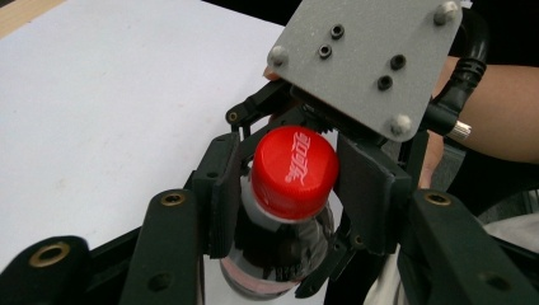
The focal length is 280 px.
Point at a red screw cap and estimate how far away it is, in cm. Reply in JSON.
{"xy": [293, 170], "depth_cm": 9.2}
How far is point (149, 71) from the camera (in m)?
0.379
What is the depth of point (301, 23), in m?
0.103
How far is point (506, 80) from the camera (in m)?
0.241
